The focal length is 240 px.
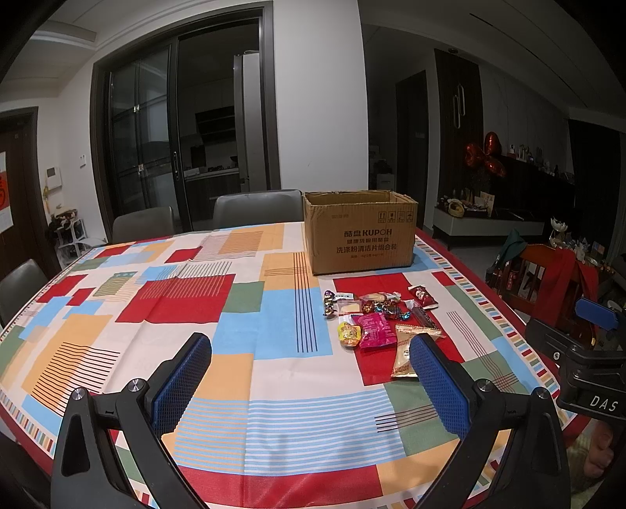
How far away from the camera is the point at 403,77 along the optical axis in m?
2.412

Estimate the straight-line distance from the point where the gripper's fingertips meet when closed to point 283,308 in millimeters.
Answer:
292

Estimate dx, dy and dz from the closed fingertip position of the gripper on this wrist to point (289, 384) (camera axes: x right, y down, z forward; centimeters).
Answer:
(-2.5, 11.2, 14.4)

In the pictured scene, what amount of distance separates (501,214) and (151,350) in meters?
3.280

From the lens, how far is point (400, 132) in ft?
9.691

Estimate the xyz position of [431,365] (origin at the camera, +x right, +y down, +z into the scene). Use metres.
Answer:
(0.050, 0.040, 0.083)

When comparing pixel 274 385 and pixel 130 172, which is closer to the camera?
pixel 274 385

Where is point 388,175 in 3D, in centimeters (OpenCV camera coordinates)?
(122.0, -139.8, 340.2)

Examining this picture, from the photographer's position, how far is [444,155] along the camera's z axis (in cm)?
212.5

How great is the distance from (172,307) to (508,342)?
61.8 cm

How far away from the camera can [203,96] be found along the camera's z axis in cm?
270.8

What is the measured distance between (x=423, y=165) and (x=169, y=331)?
10.259 feet

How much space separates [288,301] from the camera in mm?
434

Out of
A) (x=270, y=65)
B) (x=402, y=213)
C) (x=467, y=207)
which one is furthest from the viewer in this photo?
(x=467, y=207)

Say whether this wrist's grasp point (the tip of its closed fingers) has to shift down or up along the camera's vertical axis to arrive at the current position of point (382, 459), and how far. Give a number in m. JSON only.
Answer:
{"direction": "down", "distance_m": 0.159}

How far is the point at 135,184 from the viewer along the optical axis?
57.17 inches

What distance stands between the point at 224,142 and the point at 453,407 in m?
4.026

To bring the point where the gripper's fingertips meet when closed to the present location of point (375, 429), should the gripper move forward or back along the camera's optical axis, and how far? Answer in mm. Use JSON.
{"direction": "forward", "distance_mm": 79}

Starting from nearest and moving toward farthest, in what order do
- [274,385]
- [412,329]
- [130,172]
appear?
[274,385] → [412,329] → [130,172]

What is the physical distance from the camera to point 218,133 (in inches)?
124.00

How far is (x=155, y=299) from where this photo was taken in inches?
17.41

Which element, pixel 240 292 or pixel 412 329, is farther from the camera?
pixel 240 292

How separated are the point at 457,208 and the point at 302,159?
5.431ft

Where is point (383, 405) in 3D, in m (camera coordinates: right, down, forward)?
(0.086, 0.162, 0.236)

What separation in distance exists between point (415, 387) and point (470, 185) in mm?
2875

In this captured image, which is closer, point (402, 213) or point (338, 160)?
point (402, 213)

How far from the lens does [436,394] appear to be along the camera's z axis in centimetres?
7.5
